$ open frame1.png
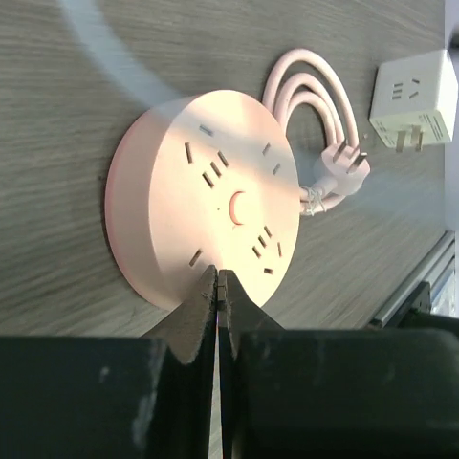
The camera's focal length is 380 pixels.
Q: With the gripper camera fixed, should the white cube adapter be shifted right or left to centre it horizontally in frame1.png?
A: left
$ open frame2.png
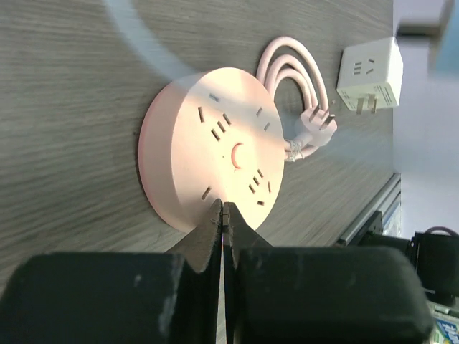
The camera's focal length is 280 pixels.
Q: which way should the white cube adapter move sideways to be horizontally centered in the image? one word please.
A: left
